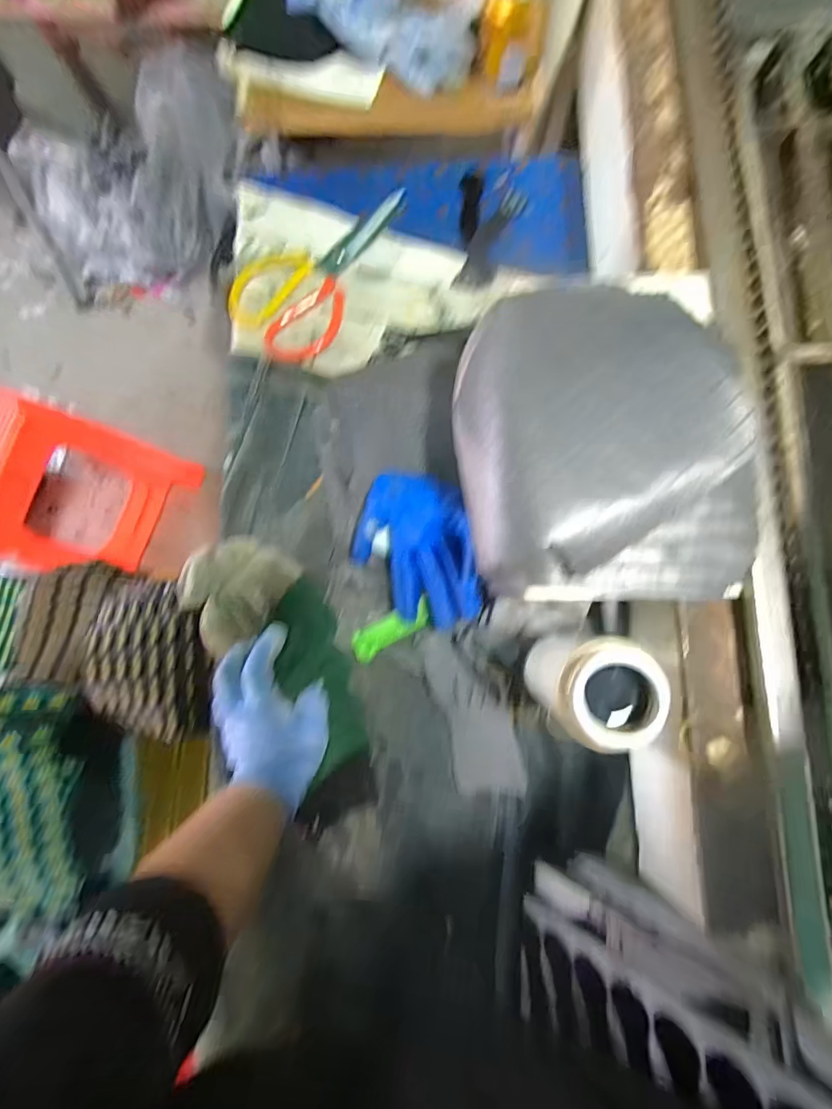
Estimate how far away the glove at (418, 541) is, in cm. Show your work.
Opposite edges: (414, 473), (414, 620)
Physical size ≈ 13.6 cm
Size in pixels = 620 - 473 = 147 px
Focal length ≈ 470 px
Distance = focal length * physical size / size in pixels = 470 * 13.6 / 147 = 43.5 cm
